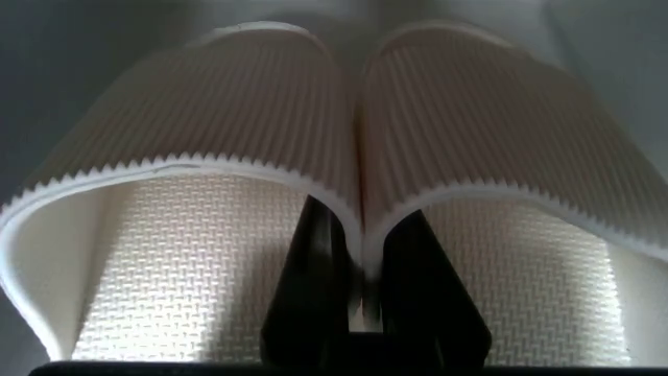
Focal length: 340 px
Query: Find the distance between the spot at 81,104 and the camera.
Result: 23.6 cm
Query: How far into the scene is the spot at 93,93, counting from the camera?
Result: 24.4 cm
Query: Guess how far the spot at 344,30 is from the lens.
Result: 24.0 cm
